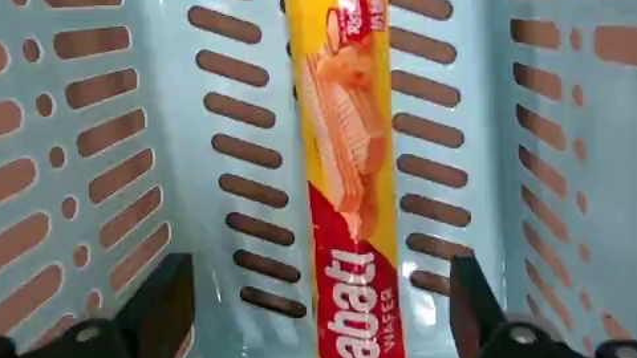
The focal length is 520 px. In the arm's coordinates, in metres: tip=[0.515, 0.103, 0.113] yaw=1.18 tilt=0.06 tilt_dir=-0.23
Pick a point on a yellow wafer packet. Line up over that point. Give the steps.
Yellow wafer packet: pixel (343, 177)
Going straight down, the gripper lands at: (326, 249)
Error right in the picture ≈ 0.006 m
Error up in the picture ≈ 0.025 m
Picture right, in the arm's axes = (cos(yaw), sin(yaw)) = (cos(1.18), sin(1.18)) = (0.381, 0.925)
Picture up, in the arm's axes = (-sin(yaw), cos(yaw)) = (-0.925, 0.381)
Move = error right · picture right + error up · picture up = 0.006 · (0.381, 0.925) + 0.025 · (-0.925, 0.381) = (-0.021, 0.015) m
Goal = tip + move = (0.515, 0.103) + (-0.021, 0.015) = (0.494, 0.118) m
Length of the move = √((-0.021)² + 0.015²) = 0.026 m
Lined up already (within 0.02 m)? 0.026 ≥ 0.02, so no
